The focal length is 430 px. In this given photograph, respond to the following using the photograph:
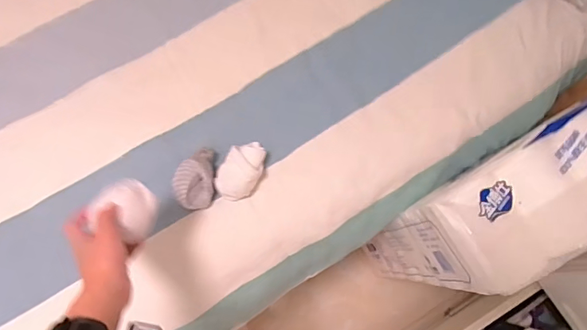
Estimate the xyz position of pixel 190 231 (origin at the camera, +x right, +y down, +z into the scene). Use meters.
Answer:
(-0.156, 0.101, 0.650)

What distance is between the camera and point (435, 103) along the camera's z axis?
67.8 cm

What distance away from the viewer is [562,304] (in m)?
0.783

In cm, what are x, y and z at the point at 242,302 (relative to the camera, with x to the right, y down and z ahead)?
(-8.2, 22.4, 70.2)

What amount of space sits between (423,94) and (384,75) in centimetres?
8.6

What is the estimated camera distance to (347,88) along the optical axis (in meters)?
0.725

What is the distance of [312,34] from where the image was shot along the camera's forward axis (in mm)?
742

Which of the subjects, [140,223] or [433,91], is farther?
[433,91]

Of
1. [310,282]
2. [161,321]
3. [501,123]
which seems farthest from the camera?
[310,282]

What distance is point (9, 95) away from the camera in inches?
31.11

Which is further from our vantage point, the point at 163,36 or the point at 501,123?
the point at 163,36

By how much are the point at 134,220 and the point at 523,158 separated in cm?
47.2

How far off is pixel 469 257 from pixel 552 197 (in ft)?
0.388

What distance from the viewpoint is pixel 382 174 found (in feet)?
2.218

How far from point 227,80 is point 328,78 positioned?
6.96 inches

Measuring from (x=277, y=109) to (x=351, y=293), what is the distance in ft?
2.042

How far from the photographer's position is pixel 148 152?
703mm

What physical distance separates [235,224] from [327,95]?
0.854 ft

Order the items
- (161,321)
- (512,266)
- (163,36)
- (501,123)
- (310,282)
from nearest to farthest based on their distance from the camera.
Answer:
(512,266) → (161,321) → (501,123) → (163,36) → (310,282)

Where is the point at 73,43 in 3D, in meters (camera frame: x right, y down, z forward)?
(-0.385, -0.212, 0.754)

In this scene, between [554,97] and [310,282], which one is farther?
[310,282]

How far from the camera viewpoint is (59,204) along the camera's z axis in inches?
27.55

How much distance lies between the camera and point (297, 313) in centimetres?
114.9
